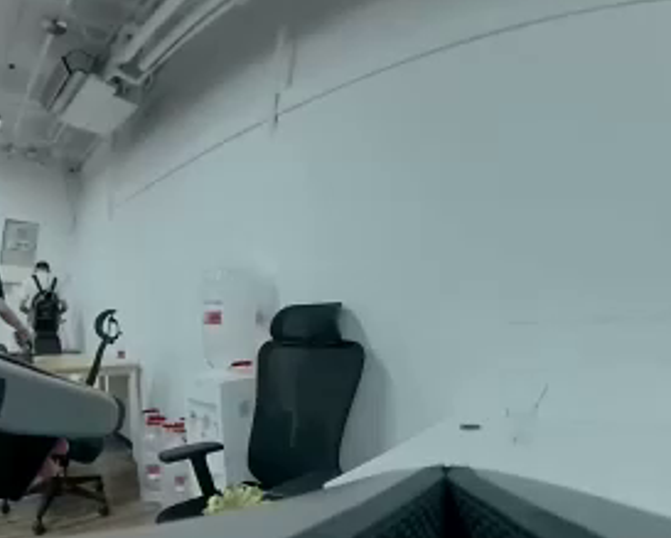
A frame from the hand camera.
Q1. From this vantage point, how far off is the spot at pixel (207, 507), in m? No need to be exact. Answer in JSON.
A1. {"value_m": 1.22}

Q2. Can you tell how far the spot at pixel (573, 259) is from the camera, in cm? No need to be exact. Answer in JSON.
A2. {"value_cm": 94}

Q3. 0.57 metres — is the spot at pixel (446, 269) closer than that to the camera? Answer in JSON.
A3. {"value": false}

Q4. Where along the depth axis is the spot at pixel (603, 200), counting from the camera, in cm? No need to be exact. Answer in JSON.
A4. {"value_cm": 90}

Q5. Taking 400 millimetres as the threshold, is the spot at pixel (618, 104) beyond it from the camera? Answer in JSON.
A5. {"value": true}

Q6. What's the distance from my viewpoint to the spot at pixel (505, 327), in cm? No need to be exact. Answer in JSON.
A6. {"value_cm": 106}

